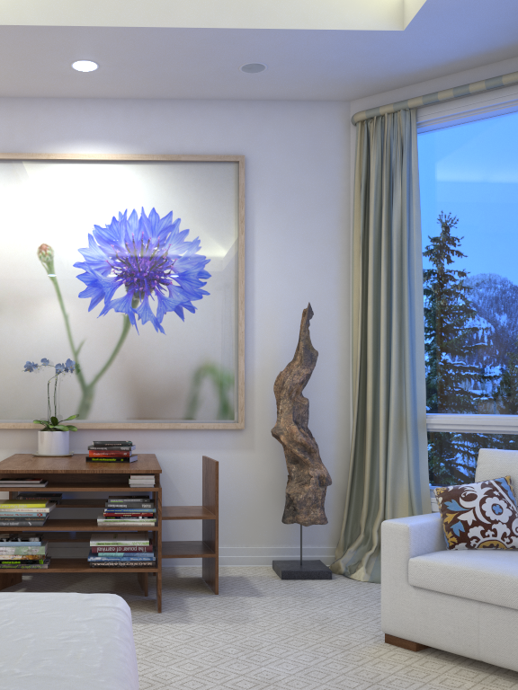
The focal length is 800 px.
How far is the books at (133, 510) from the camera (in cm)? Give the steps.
Edges: (105, 508), (155, 509)
Physical span ≈ 21.9 cm
Span in pixels = √((155 - 105)² + (509 - 508)²) = 50 px
Distance = focal length · physical span / span in pixels = 800 · 21.9 / 50 = 350.4 cm
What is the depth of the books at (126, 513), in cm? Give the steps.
Edges: (103, 513), (155, 513)
Physical span ≈ 22.4 cm
Span in pixels = 155 - 103 = 52 px
Distance = focal length · physical span / span in pixels = 800 · 22.4 / 52 = 344.6 cm
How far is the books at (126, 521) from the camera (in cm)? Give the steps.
Edges: (96, 521), (156, 522)
Physical span ≈ 25.9 cm
Span in pixels = √((156 - 96)² + (522 - 521)²) = 60 px
Distance = focal length · physical span / span in pixels = 800 · 25.9 / 60 = 345.3 cm
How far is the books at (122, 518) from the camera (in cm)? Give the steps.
Edges: (96, 519), (156, 518)
Physical span ≈ 25.7 cm
Span in pixels = √((156 - 96)² + (519 - 518)²) = 60 px
Distance = focal length · physical span / span in pixels = 800 · 25.7 / 60 = 342.7 cm
